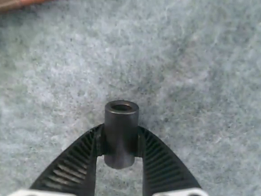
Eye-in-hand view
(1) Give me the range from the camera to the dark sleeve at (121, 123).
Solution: Approximately 107 millimeters.
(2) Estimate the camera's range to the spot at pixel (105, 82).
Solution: 124 millimeters from the camera.
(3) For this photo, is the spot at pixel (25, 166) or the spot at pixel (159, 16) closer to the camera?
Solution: the spot at pixel (159, 16)
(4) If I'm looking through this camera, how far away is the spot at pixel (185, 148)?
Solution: It's 136 millimeters away.
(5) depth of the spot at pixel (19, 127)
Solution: Maybe 131 millimeters.
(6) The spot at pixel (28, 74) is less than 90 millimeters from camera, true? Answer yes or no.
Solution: No.
